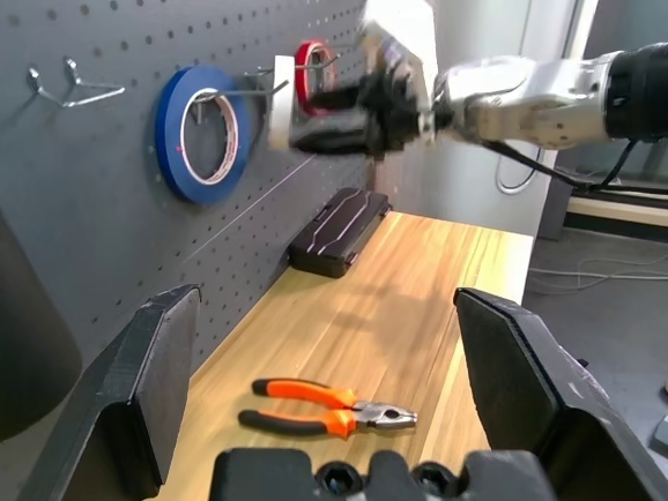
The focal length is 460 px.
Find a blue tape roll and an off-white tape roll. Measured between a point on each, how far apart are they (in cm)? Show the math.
Blue tape roll: at (194, 81), depth ≈ 37.4 cm
Off-white tape roll: at (281, 106), depth ≈ 43.2 cm
Offset across the image ≈ 6.9 cm
Depth offset = 43.2 - 37.4 = 5.8 cm
Straight-line distance = sqrt(offset across the image^2 + depth offset^2) = sqrt(6.9^2 + 5.8^2) = 9.0 cm
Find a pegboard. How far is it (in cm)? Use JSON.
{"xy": [102, 227], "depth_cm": 33.4}
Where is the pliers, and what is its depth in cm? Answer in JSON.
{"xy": [353, 412], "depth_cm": 40.5}
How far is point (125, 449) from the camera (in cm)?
8.6
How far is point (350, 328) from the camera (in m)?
0.518
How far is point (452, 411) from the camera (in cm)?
41.5
